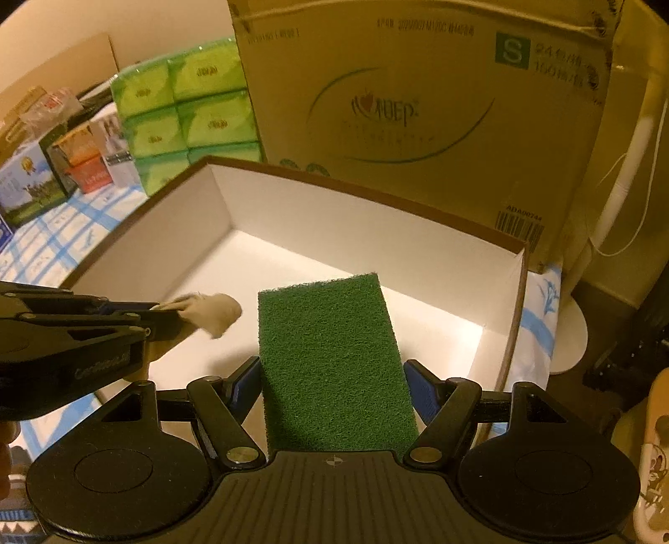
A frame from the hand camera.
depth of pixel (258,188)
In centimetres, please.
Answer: It's roughly 31.1 centimetres from the lens.
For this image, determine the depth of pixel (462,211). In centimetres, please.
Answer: Estimated at 31.4 centimetres.
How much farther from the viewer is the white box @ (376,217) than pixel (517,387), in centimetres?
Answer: Roughly 17.7 centimetres farther from the camera.
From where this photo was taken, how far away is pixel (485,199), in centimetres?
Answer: The camera is 28.7 centimetres from pixel (485,199).
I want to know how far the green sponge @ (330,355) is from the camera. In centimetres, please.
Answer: 13.4 centimetres.
